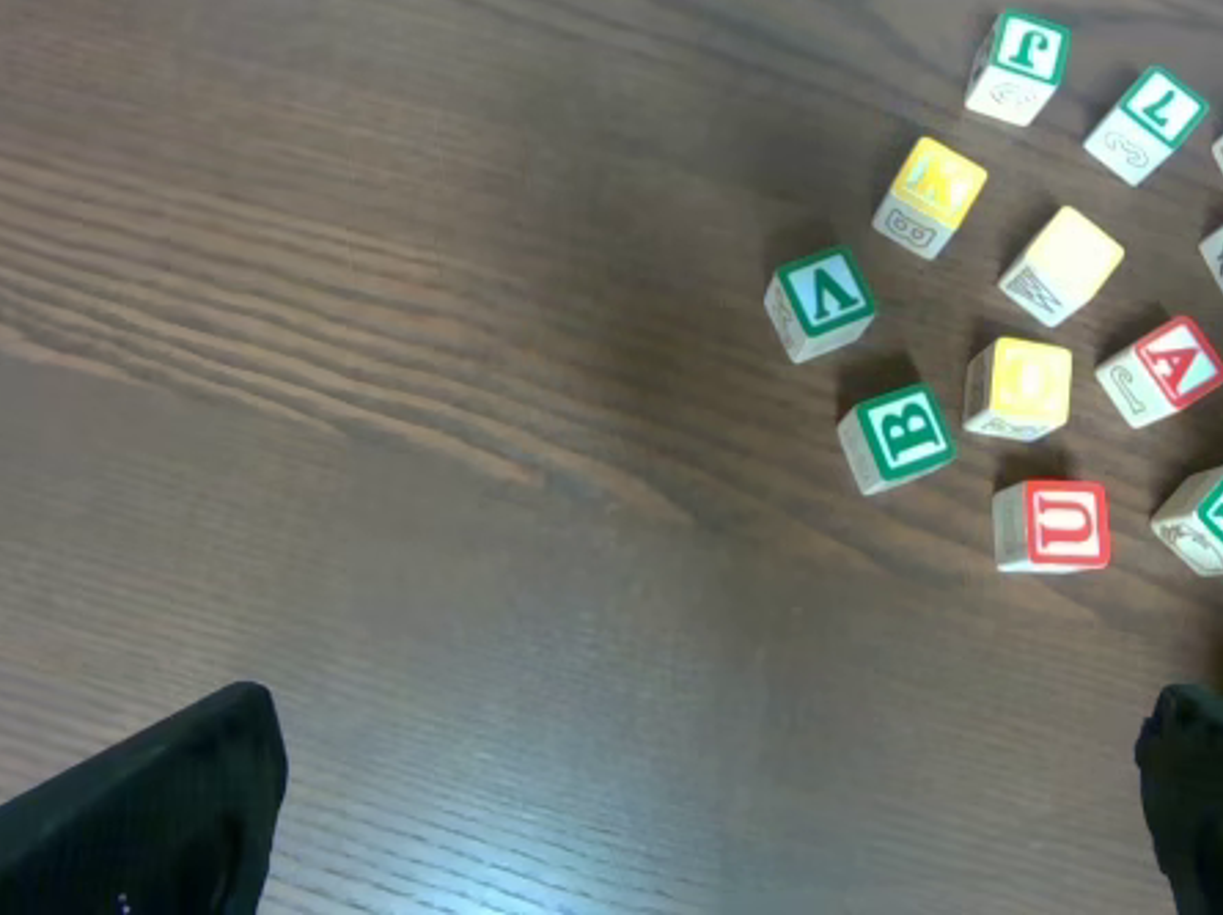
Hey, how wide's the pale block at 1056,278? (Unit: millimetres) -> 41
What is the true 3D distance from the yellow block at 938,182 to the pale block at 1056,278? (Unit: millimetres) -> 59
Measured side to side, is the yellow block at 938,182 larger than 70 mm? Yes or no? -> no
